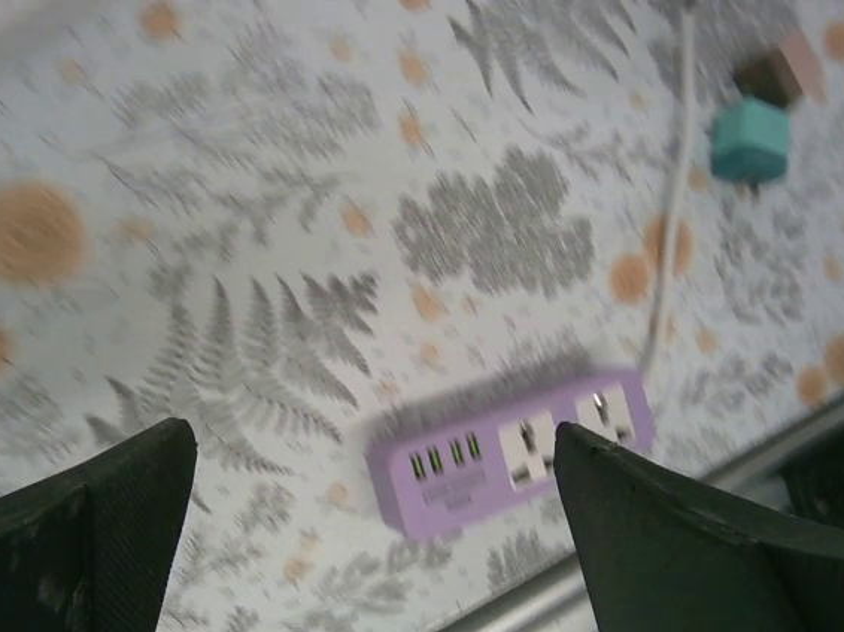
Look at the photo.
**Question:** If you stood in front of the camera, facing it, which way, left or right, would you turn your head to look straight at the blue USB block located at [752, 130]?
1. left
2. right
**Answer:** 1. left

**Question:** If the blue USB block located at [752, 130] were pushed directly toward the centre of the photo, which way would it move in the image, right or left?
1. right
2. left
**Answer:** 2. left

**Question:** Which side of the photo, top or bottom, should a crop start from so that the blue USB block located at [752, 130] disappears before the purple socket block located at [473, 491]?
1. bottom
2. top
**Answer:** 2. top

